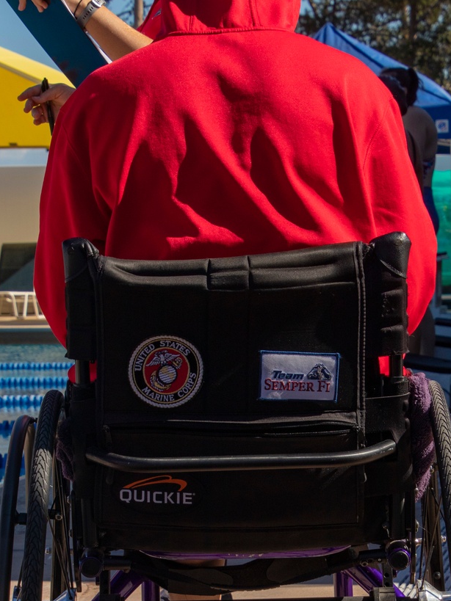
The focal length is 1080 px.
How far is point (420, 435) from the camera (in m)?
1.96
